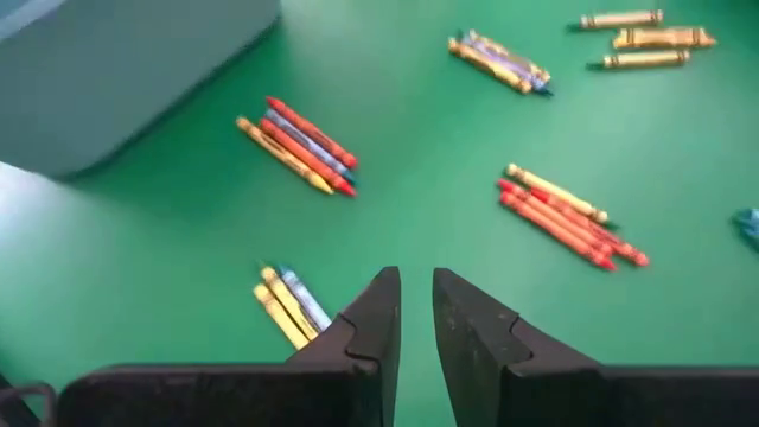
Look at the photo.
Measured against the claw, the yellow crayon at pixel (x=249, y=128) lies left.
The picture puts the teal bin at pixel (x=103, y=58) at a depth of 224 millimeters.
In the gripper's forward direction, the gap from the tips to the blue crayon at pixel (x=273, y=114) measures 211 millimeters.
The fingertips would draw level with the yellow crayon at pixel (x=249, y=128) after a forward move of 201 millimeters.
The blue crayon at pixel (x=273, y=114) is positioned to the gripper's left.
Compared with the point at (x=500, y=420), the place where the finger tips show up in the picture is higher.
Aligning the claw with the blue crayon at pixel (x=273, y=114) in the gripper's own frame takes 96 millimeters left and 29 millimeters up.
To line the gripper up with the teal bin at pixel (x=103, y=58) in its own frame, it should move 175 millimeters left and 67 millimeters up.
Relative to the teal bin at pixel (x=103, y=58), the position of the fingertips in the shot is lower.
